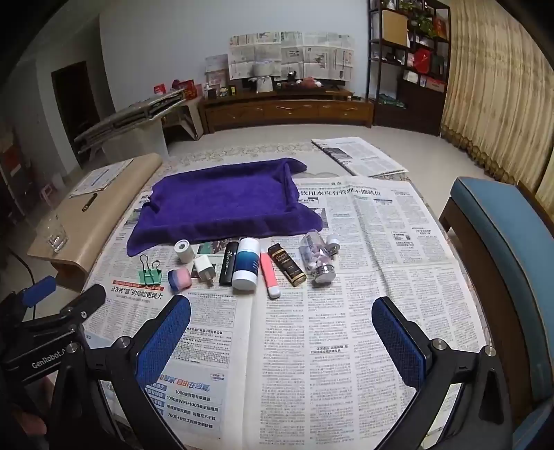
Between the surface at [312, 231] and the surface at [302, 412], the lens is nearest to the surface at [302, 412].
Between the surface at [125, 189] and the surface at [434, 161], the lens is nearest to the surface at [125, 189].
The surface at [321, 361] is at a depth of 22.8cm.
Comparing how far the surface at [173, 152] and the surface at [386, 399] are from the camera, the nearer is the surface at [386, 399].
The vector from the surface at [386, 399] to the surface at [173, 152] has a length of 227.8cm.
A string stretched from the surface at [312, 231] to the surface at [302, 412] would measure 26.0cm.
